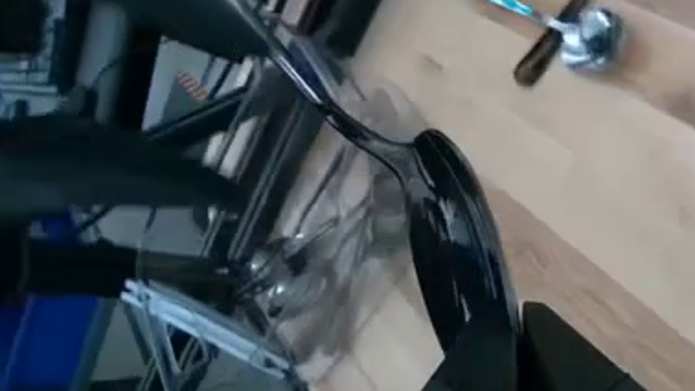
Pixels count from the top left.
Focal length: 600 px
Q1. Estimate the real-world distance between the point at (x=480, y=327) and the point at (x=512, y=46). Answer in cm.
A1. approx. 33.0 centimeters

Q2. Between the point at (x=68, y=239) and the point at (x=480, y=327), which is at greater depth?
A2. the point at (x=68, y=239)

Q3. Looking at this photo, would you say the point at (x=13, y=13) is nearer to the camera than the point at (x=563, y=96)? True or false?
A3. true

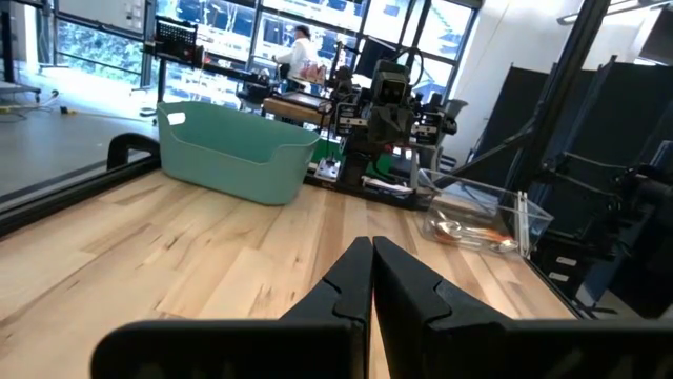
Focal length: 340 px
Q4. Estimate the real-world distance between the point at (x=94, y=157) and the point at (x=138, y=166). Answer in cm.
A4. approx. 266.7 centimeters

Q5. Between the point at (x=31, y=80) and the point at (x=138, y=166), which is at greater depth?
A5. the point at (x=31, y=80)

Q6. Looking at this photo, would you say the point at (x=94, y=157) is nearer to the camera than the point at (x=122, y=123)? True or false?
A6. true

